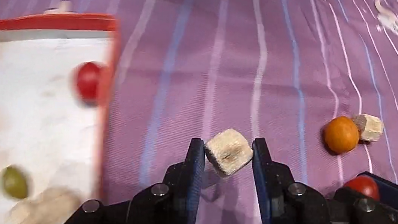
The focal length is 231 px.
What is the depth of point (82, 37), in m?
0.20
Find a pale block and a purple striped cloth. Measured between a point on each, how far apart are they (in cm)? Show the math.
Pale block: at (228, 157), depth ≈ 10.8 cm
Purple striped cloth: at (230, 38), depth ≈ 23.9 cm
Difference in the image plane ≈ 8.3 cm
Depth difference = 23.9 − 10.8 = 13.1 cm
Distance = √(difference in the image plane² + depth difference²) = √(8.3² + 13.1²) = 15.5 cm
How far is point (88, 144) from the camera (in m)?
0.15
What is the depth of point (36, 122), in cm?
14.6
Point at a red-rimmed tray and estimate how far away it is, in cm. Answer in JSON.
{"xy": [42, 18], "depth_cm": 17.1}
